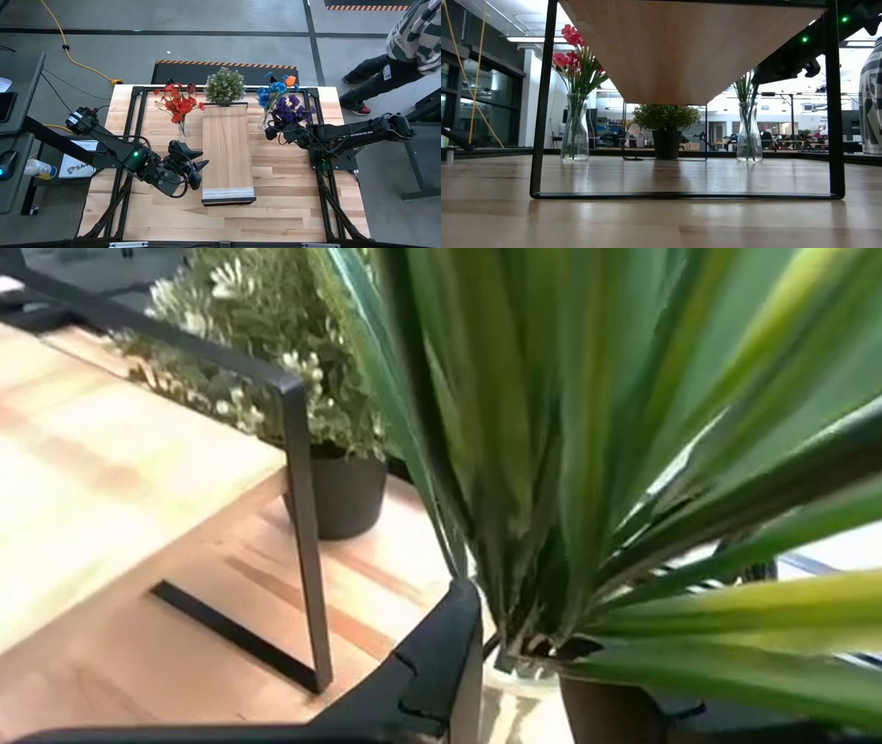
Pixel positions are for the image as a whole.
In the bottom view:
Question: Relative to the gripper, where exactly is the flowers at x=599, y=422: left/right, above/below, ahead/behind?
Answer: Right: 0.005 m, then up: 0.042 m, then back: 0.029 m

